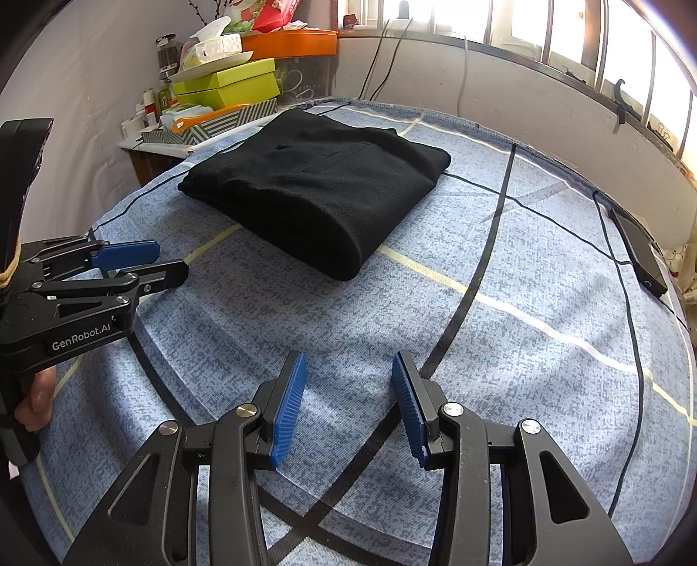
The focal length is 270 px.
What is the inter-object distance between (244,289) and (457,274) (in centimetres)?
13.4

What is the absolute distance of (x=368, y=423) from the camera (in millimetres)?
107

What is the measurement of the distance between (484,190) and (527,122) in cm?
42.0

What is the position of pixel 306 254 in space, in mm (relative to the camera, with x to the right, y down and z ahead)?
(-25, -23, 163)

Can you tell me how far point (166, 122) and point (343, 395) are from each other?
2.026ft

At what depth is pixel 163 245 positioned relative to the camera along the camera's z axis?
180 mm

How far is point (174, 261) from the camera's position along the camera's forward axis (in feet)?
0.478

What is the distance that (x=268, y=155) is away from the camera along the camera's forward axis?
0.723 feet

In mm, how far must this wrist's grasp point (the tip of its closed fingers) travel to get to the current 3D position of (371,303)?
39

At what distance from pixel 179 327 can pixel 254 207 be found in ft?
0.309

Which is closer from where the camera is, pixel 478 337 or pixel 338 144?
pixel 478 337

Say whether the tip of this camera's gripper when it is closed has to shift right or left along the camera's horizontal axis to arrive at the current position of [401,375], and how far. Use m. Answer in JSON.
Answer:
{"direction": "right", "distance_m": 0.021}

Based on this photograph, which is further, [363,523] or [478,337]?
[478,337]

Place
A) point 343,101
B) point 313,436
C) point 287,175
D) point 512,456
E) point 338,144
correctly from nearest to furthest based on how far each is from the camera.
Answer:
point 512,456
point 313,436
point 287,175
point 338,144
point 343,101

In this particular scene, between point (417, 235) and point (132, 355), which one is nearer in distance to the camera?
point (132, 355)

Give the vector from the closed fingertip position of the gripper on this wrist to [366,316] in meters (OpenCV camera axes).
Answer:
(0.009, -0.024, 0.014)

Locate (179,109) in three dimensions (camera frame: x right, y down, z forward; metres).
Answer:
(-0.351, -0.384, 0.386)

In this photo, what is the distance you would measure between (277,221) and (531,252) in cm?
19.9

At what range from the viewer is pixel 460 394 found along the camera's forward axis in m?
0.115

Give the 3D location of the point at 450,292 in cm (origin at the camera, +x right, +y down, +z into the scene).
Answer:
(6.3, 0.0, 15.5)

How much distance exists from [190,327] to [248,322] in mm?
37

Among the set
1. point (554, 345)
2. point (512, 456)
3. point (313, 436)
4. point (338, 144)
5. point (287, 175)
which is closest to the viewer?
point (512, 456)

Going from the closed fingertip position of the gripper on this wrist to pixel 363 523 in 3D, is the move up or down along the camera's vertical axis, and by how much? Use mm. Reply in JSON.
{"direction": "down", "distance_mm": 57}

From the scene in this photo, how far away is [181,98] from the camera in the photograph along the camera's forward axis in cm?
45.4

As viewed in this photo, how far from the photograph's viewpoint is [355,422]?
10.7cm

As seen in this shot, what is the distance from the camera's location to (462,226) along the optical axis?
0.649 ft

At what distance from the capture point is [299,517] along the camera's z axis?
0.260ft
